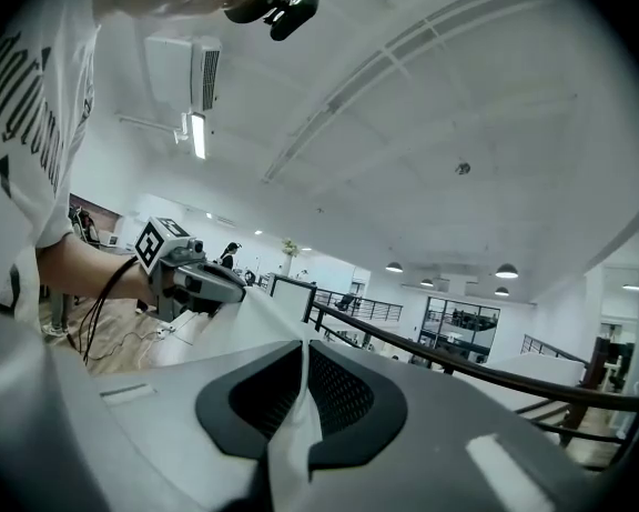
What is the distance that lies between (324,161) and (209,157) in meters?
2.720

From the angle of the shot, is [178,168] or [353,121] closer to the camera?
[353,121]

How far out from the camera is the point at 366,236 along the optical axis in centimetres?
576.4

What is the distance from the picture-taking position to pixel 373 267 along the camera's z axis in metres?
6.145

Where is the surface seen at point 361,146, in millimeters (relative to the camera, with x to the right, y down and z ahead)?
(742, -1913, 2620)

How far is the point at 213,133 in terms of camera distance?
2.433 metres

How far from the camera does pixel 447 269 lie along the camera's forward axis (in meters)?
5.714

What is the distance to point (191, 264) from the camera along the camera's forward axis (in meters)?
0.220

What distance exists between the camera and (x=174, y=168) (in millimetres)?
2925

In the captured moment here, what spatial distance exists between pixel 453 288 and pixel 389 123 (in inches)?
238.88

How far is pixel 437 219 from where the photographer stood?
4017 mm

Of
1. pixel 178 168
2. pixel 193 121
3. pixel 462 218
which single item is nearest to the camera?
pixel 193 121

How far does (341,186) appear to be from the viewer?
12.975 feet

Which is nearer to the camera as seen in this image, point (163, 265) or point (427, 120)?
point (163, 265)

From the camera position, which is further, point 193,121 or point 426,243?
point 426,243

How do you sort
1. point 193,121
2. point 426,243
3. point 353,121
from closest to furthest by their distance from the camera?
1. point 193,121
2. point 353,121
3. point 426,243

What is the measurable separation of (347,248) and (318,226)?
1.288 metres

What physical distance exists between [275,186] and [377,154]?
8.773ft

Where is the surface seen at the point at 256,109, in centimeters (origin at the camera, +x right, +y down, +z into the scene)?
(-89.2, -218.2, 193.4)

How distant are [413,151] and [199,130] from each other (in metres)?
3.325

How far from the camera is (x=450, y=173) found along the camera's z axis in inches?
99.06

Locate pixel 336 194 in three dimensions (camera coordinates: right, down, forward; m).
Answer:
(0.475, -1.656, 4.427)

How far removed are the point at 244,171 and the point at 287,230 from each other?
6.310 feet
